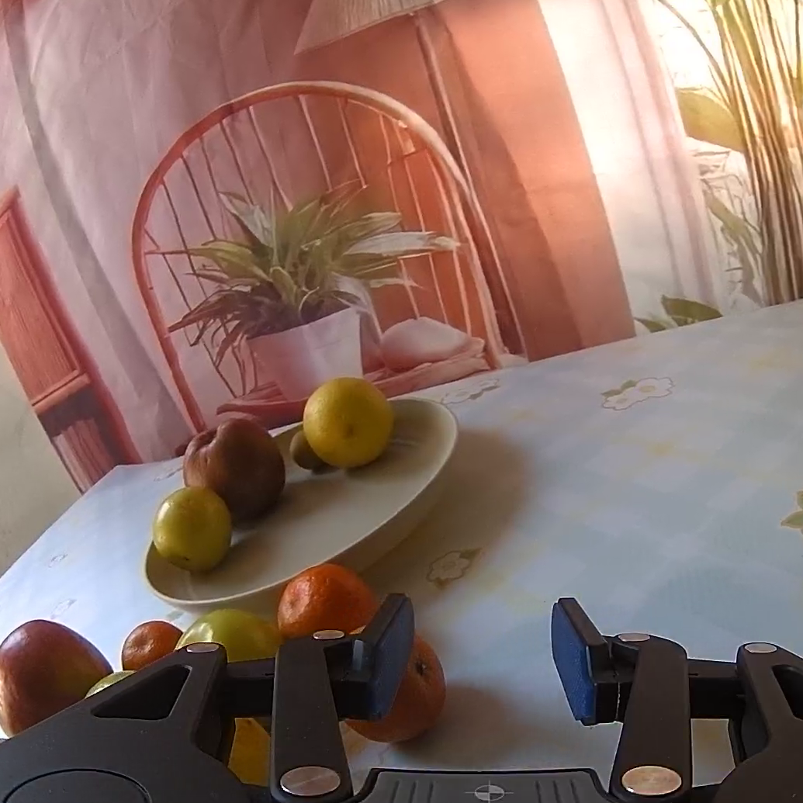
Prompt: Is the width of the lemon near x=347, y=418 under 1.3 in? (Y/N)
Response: N

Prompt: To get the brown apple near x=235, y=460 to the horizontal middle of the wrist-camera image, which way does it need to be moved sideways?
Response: right

